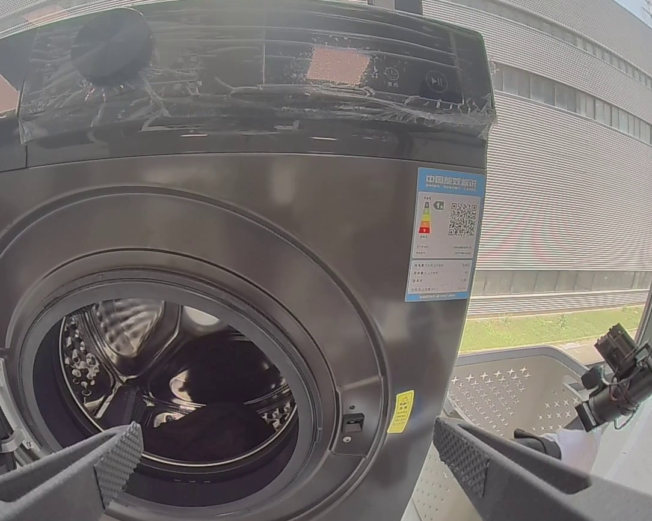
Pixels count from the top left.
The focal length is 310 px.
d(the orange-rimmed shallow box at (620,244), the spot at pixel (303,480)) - Can't see any orange-rimmed shallow box
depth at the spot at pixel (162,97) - 167 millimetres
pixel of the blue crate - Not in frame
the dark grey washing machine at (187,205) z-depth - 201 millimetres
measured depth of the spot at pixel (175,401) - 543 millimetres
